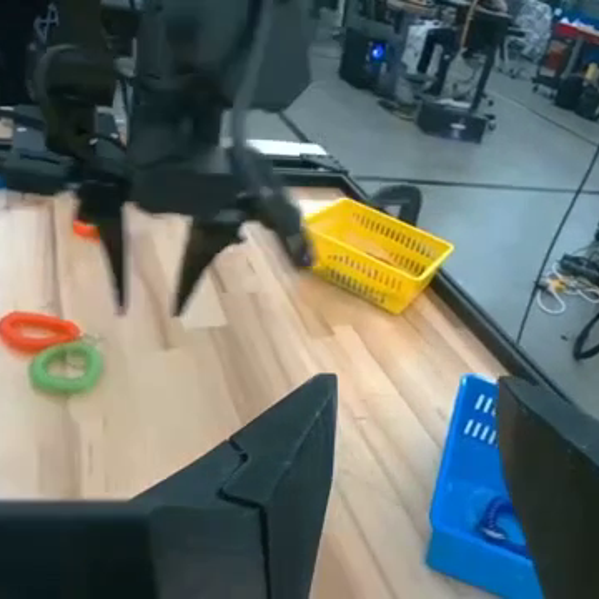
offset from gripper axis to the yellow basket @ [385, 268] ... 0.1 cm to the left; 10.6 cm down
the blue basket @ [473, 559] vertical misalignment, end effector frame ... 20.1 cm down
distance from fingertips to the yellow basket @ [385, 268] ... 44.6 cm
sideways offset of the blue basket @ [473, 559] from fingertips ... 4.8 cm to the right
